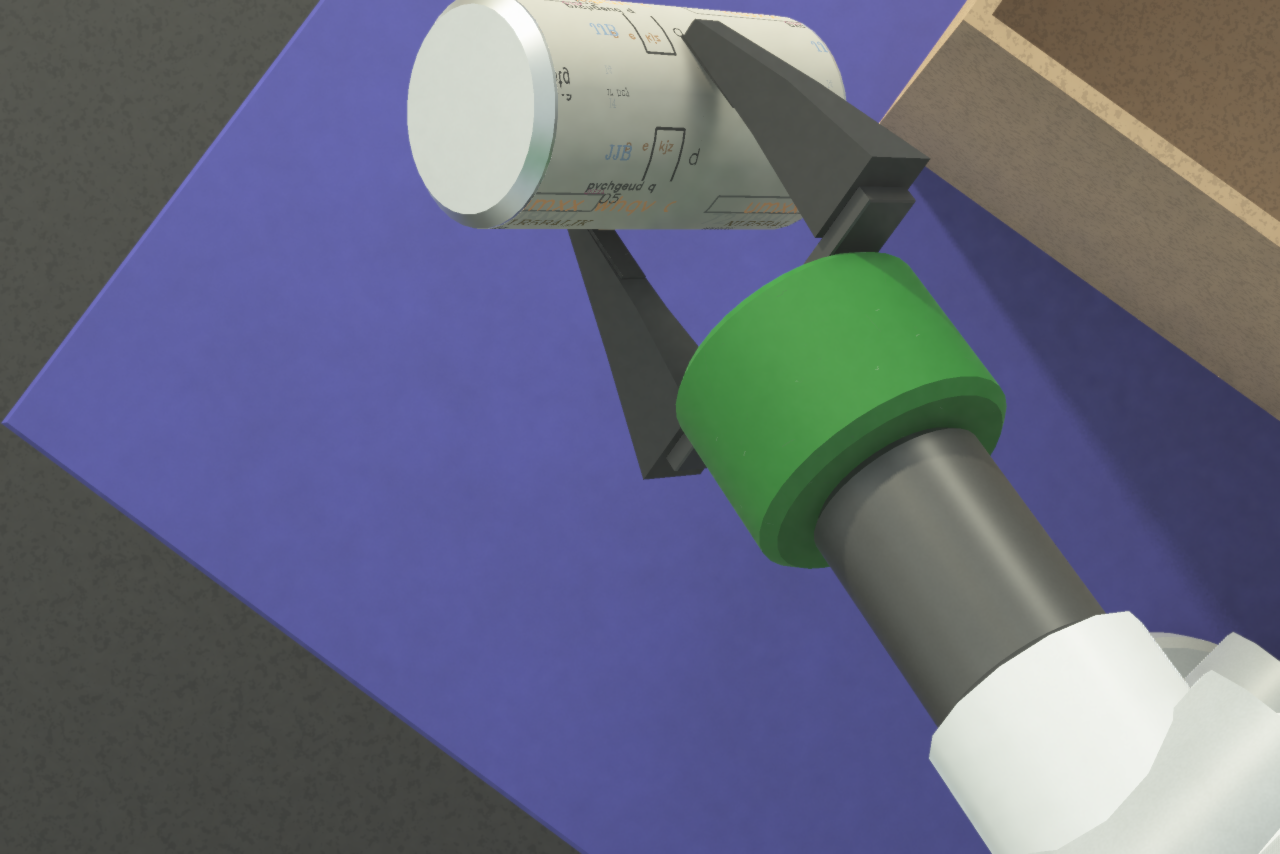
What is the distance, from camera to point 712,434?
23.53 inches

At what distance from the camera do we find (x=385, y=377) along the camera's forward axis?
0.923 meters

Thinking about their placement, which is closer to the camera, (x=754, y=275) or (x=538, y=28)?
(x=538, y=28)

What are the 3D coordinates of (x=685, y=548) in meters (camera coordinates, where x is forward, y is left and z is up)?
(0.924, -0.019, -0.050)

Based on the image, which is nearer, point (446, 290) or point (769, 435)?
point (769, 435)

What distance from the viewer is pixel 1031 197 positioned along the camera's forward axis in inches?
33.90

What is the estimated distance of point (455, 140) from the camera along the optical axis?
2.078 feet

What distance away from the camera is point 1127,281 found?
88.3 cm

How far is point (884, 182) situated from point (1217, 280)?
24.2 cm

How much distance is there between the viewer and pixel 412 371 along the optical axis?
92.3cm

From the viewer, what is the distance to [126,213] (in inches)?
67.70

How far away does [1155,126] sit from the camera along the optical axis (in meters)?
0.929

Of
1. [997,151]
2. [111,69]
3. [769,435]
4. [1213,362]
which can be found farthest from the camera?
[111,69]

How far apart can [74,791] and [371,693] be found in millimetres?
866

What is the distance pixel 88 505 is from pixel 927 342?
123.5 cm

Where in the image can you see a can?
[594,118]

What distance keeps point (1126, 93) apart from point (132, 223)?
0.983 meters

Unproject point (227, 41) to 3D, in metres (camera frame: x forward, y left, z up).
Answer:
(1.725, 0.314, 0.294)
